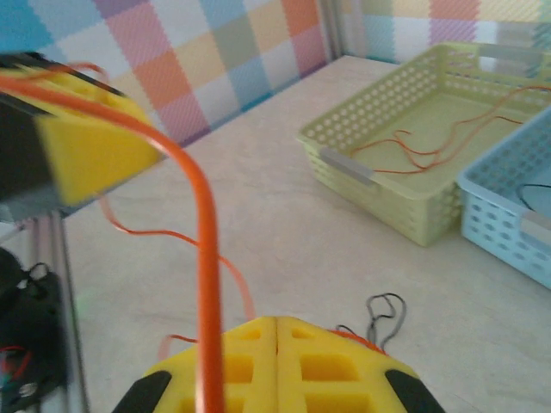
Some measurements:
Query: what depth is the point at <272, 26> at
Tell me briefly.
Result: I'd estimate 736 millimeters.
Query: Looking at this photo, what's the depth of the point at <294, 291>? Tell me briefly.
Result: Its depth is about 365 millimeters.
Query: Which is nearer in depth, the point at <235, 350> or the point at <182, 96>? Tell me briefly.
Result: Should be the point at <235, 350>.
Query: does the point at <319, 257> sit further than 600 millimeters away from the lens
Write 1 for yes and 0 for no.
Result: 0
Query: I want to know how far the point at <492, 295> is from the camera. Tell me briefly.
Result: 299 millimeters or so.
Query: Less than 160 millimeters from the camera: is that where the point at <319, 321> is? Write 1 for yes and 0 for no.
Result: 0
